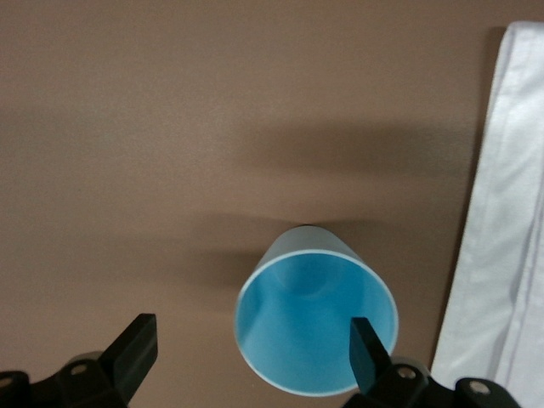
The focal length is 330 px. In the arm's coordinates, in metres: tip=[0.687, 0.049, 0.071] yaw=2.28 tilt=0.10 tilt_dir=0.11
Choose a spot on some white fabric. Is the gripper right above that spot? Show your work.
White fabric: pixel (491, 335)
Spot straight below the gripper: (260, 303)
Offset right in the image ≈ 0.162 m
Offset up in the image ≈ -0.046 m
Image right, in the arm's axes = (cos(yaw), sin(yaw)) = (cos(2.28), sin(2.28)) = (-0.651, 0.759)
Image up, in the arm's axes = (-sin(yaw), cos(yaw)) = (-0.759, -0.651)
Move = offset right * image right + offset up * image up = 0.162 * (-0.651, 0.759) + (-0.046) * (-0.759, -0.651) = (-0.071, 0.153) m
Target = tip + move = (0.687, 0.049) + (-0.071, 0.153) = (0.616, 0.202) m
Length of the move = sqrt((-0.071)^2 + 0.153^2) = 0.169 m
Lined up (within 0.02 m)? 0.169 >= 0.02, so no
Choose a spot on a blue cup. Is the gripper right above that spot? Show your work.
Blue cup: pixel (301, 297)
Spot straight below the gripper: (260, 303)
Offset right in the image ≈ 0.025 m
Offset up in the image ≈ -0.015 m
Image right, in the arm's axes = (cos(yaw), sin(yaw)) = (cos(2.28), sin(2.28)) = (-0.651, 0.759)
Image up, in the arm's axes = (-sin(yaw), cos(yaw)) = (-0.759, -0.651)
Move = offset right * image right + offset up * image up = 0.025 * (-0.651, 0.759) + (-0.015) * (-0.759, -0.651) = (-0.005, 0.029) m
Target = tip + move = (0.687, 0.049) + (-0.005, 0.029) = (0.682, 0.078) m
Length of the move = sqrt((-0.005)^2 + 0.029^2) = 0.029 m
Lined up (within 0.02 m)? 0.029 >= 0.02, so no
